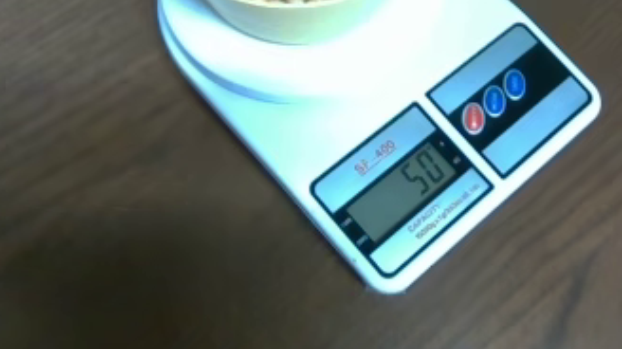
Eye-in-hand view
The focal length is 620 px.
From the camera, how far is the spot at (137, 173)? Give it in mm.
About 306mm
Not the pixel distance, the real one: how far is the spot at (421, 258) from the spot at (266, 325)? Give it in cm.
About 7.4cm
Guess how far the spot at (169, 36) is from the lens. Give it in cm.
About 30.5cm
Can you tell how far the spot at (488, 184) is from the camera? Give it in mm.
About 277mm
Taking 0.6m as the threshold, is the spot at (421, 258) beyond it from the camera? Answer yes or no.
No
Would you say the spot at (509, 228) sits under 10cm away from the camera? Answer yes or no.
No
